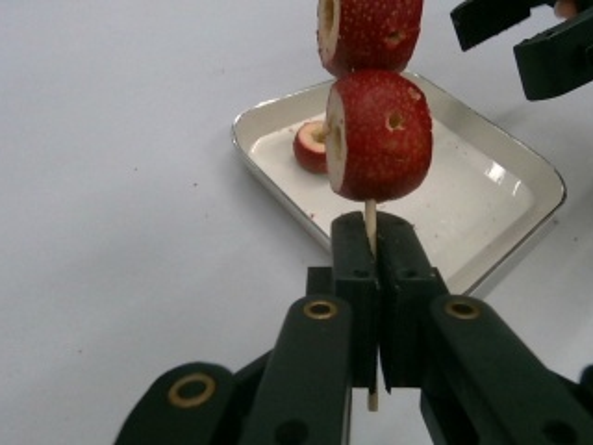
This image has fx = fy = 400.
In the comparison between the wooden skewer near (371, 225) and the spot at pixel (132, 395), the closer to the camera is the wooden skewer near (371, 225).
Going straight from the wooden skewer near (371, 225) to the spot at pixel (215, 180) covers 13.6 cm.
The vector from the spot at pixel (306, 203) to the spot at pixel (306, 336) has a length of 14.7 cm.
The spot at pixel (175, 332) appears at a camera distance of 16.0 cm.
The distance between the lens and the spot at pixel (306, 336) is 6.4 cm.
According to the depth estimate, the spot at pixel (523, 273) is 19.6 cm from the camera.
